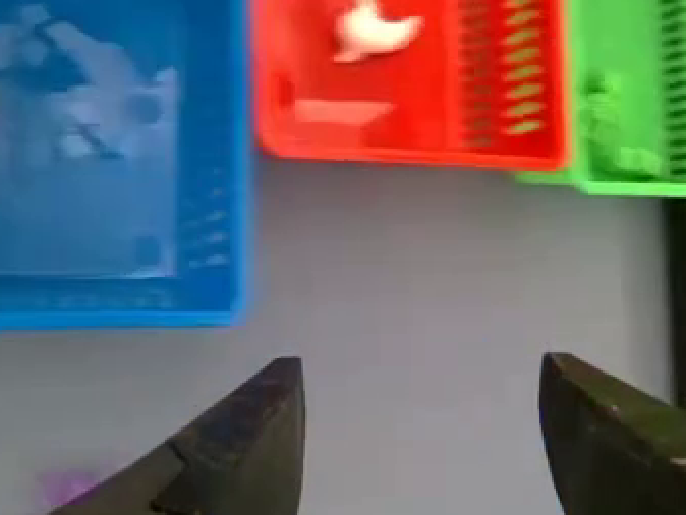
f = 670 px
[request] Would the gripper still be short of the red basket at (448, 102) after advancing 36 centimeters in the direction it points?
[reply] no
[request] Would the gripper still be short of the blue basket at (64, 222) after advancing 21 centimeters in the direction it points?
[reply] no
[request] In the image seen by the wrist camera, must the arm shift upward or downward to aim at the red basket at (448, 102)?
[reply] up
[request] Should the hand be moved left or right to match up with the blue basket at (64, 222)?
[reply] left
